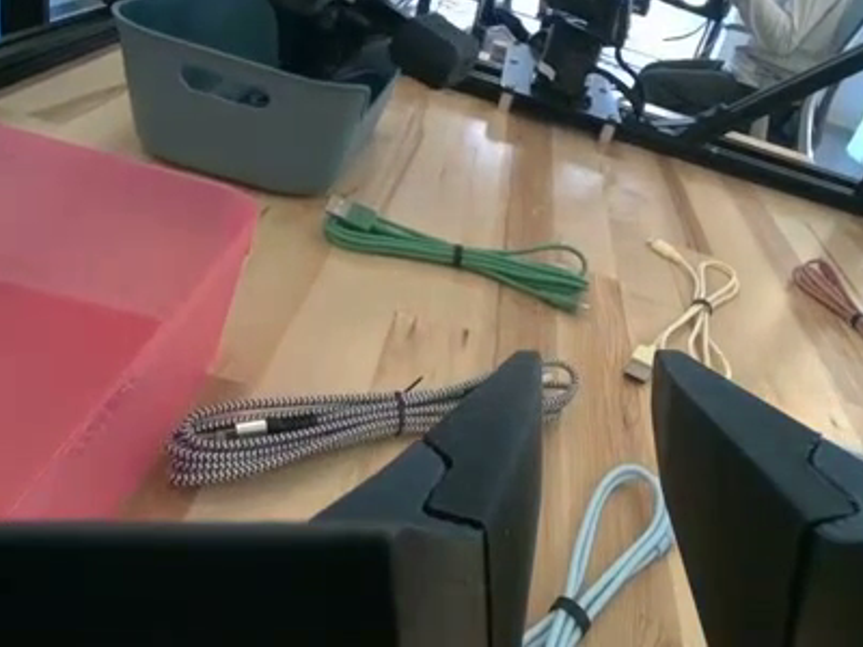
The pink tray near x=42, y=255 - right of the hand or not?
[a] No [b] Yes

[a] No

What forward advance puts the fingertips level with the pink tray?
[a] 6.1 inches [b] 12.0 inches

[a] 6.1 inches

